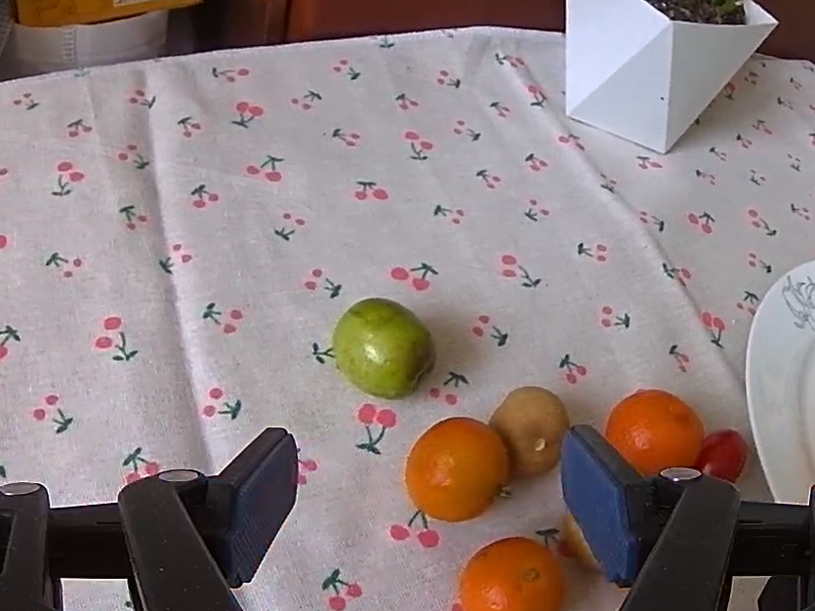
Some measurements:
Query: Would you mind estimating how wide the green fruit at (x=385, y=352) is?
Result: 3.1 centimeters
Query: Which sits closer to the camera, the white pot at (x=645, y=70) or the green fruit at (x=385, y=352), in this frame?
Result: The green fruit
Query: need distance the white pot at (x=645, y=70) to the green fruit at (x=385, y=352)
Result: 19.5 centimeters
